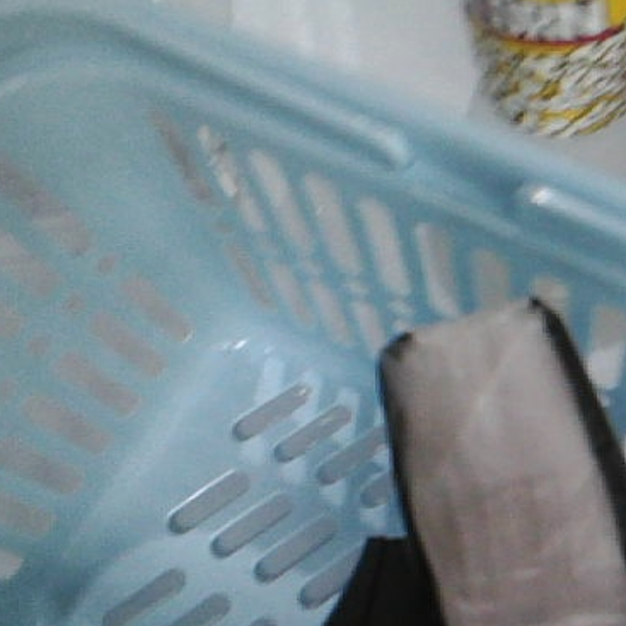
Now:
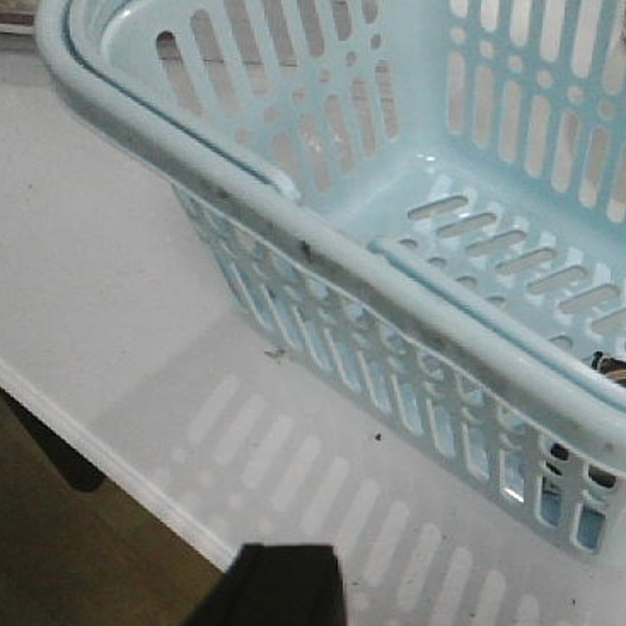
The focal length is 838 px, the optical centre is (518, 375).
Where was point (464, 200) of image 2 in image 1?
[305, 393]
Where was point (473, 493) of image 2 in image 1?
out of view
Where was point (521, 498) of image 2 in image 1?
out of view
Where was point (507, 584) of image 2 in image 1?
out of view
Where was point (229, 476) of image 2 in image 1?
out of view
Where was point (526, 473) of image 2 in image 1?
out of view
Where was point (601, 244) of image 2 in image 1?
hidden
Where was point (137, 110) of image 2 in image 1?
out of view
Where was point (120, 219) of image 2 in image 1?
out of view
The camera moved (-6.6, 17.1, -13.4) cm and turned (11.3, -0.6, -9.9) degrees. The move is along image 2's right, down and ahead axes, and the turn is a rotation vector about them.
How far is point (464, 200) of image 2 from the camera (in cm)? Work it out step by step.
Same point in image 1: (305, 393)
Lens distortion: small
Without the rotation = (305, 393) rotated by (-11.3, 0.6, 9.9) degrees = (296, 523)
Disparity in y = 523 - 200 = 323 px
Pixels from centre = 523 - 375 = 148 px
Depth = (focal length * move down - pixels from centre * move ahead) / disparity = (838 * 17.1 - 148 * (-13.4)) / 323 = (14329.8 - (-1983.2)) / 323 = 16313 / 323 = 50.5 cm
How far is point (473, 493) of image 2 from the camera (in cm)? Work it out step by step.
Same point in image 1: out of view, so can't triangulate
Depth by eye ≈ 41.0 cm
